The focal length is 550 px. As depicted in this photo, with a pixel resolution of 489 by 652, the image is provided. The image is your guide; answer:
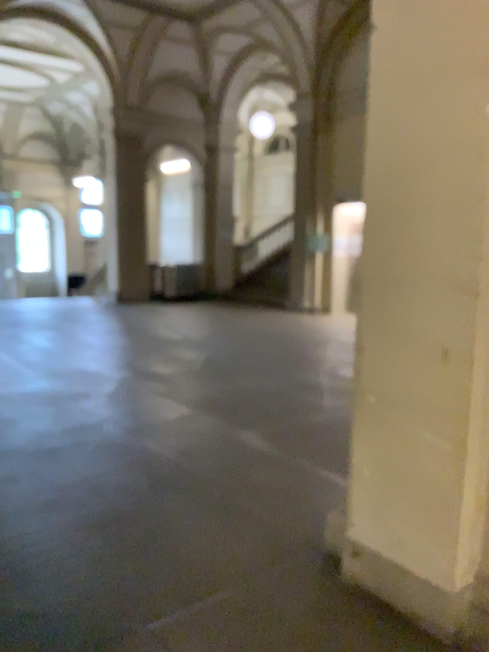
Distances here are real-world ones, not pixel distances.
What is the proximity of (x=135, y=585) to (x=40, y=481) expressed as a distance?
136cm

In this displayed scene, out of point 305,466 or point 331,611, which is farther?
point 305,466

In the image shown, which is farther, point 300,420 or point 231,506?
point 300,420

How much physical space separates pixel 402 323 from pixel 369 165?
2.26ft

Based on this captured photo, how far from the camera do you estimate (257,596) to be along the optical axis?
2.48 m

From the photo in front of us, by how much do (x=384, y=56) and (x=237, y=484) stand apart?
103 inches

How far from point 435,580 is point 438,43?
6.86ft

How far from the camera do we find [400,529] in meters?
2.37

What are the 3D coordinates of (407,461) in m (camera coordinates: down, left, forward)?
(0.57, -0.68, 2.31)

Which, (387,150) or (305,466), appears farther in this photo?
(305,466)

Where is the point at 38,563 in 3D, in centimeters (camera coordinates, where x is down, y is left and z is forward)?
(116, 101, 270)

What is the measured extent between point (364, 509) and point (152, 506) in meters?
1.36

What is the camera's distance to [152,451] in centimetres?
416

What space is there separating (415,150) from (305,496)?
223 centimetres

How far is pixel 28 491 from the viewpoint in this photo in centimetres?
345

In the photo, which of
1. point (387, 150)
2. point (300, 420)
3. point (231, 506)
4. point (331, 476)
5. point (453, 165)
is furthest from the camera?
point (300, 420)

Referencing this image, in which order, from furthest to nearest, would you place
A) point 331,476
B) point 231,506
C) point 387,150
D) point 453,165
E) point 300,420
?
1. point 300,420
2. point 331,476
3. point 231,506
4. point 387,150
5. point 453,165

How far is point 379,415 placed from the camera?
7.91 feet

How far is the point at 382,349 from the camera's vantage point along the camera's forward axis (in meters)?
2.37

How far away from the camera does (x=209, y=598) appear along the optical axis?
8.06 ft

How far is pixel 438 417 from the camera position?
7.16ft

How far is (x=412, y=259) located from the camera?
2.22m

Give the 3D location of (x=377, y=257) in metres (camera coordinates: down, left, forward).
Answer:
(-0.28, -0.56, 2.35)
